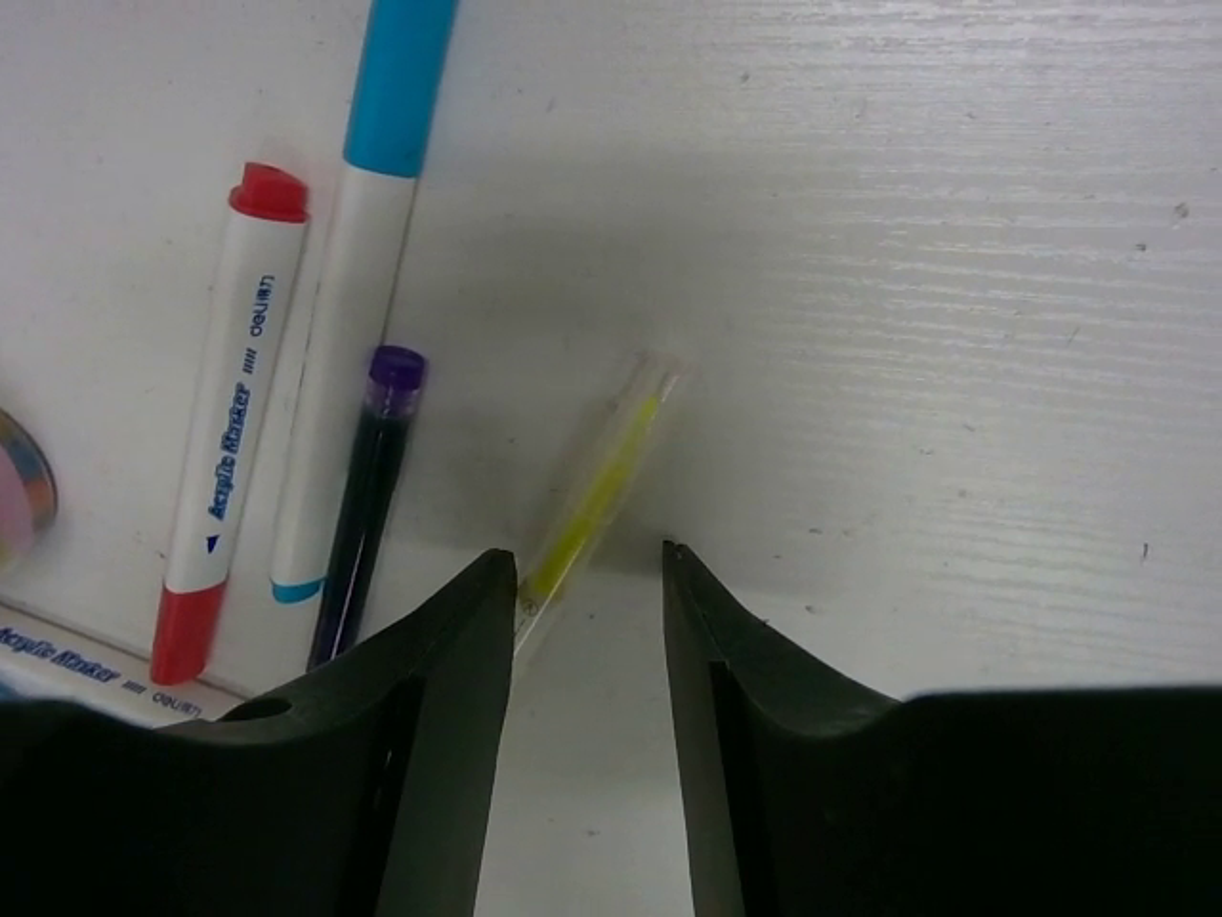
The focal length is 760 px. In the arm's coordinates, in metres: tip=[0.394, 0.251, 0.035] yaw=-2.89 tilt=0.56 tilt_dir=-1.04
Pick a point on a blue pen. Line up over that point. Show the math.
Blue pen: at (409, 29)
Going straight down, the gripper lands at: (591, 554)
Offset right in the picture: about -0.025 m
Offset up in the picture: about 0.093 m
Picture right, in the arm's axes = (cos(yaw), sin(yaw)) = (cos(-2.89), sin(-2.89)) = (-0.969, -0.249)
Picture up, in the arm's axes = (-sin(yaw), cos(yaw)) = (0.249, -0.969)
Move = offset right * picture right + offset up * picture up = -0.025 * (-0.969, -0.249) + 0.093 * (0.249, -0.969) = (0.047, -0.084) m
New position = tip + move = (0.394, 0.251) + (0.047, -0.084) = (0.441, 0.167) m
Length of the move = sqrt(0.047^2 + (-0.084)^2) = 0.096 m
Lined up before the move (within 0.02 m)? 0.096 >= 0.02, so no
